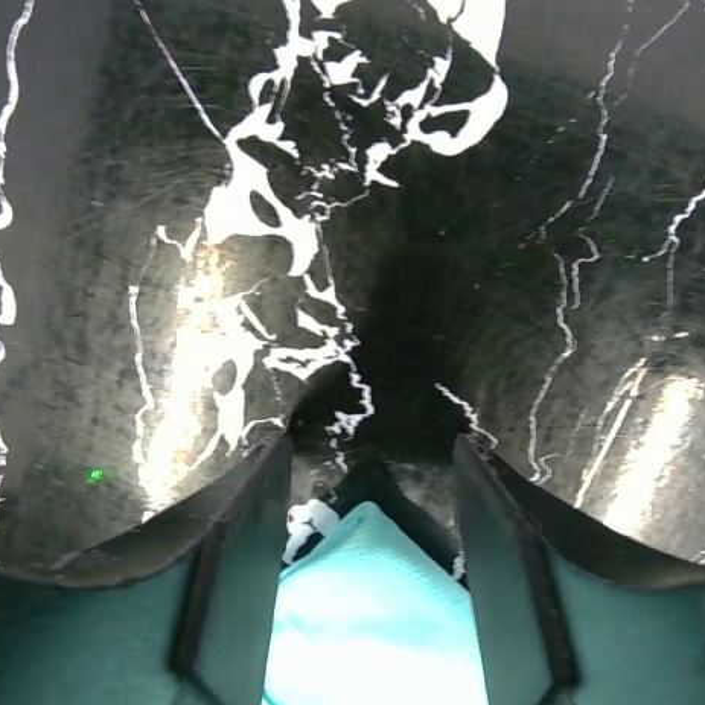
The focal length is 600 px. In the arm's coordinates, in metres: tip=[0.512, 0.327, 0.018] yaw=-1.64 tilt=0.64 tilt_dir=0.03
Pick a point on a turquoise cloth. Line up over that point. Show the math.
Turquoise cloth: at (373, 643)
Going straight down, the gripper lands at: (372, 443)
Gap right in the image ≈ 0.001 m
Gap up in the image ≈ -0.049 m
Image right, in the arm's axes = (cos(yaw), sin(yaw)) = (cos(-1.64), sin(-1.64)) = (-0.069, -0.998)
Image up, in the arm's axes = (-sin(yaw), cos(yaw)) = (0.998, -0.069)
Move = gap right · image right + gap up · image up = 0.001 · (-0.069, -0.998) + (-0.049) · (0.998, -0.069) = (-0.049, 0.002) m
Goal = tip + move = (0.512, 0.327) + (-0.049, 0.002) = (0.463, 0.329) m
Length of the move = √((-0.049)² + 0.002²) = 0.049 m
Lined up before the move (within 0.02 m)? 0.049 ≥ 0.02, so no
